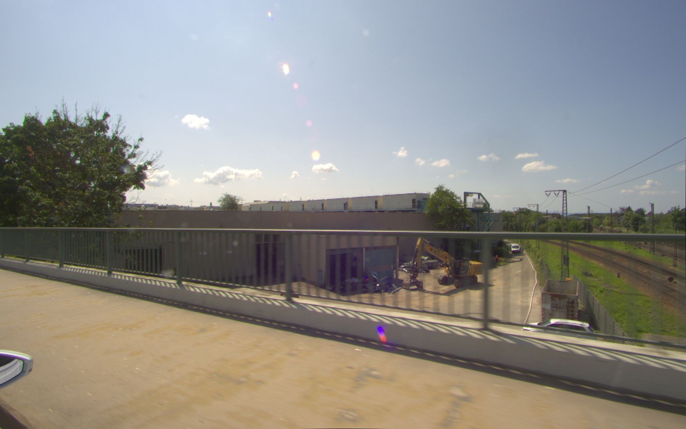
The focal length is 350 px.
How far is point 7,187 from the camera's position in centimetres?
2077

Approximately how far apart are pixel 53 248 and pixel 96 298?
436 cm

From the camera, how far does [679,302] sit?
38872 mm

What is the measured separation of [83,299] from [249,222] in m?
44.4

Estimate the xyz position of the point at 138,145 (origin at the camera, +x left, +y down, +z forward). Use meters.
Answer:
(10.64, -3.77, 18.24)

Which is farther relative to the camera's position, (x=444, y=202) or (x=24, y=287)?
(x=444, y=202)

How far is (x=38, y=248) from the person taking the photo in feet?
31.7

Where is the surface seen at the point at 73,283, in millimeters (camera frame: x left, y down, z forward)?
(5770, 1276, 7500)

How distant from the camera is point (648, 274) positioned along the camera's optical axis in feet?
189

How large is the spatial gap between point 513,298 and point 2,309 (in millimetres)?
41247

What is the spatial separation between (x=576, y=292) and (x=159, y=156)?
36.4 meters

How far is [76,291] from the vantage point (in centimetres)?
660

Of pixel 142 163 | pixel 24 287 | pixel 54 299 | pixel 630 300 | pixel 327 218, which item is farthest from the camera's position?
pixel 327 218

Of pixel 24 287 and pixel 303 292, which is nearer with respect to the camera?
pixel 24 287

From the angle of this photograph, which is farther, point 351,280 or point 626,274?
point 626,274

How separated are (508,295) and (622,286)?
20.3 metres

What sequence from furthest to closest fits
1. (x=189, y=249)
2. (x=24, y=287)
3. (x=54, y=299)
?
(x=24, y=287)
(x=54, y=299)
(x=189, y=249)

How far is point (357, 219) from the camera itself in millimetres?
60257

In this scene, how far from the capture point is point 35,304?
5.73 meters

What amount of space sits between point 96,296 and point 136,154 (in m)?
15.2

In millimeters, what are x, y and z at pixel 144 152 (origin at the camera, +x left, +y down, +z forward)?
(10499, -3473, 18545)

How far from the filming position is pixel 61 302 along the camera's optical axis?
588cm

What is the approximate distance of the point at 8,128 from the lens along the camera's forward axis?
21.1 m
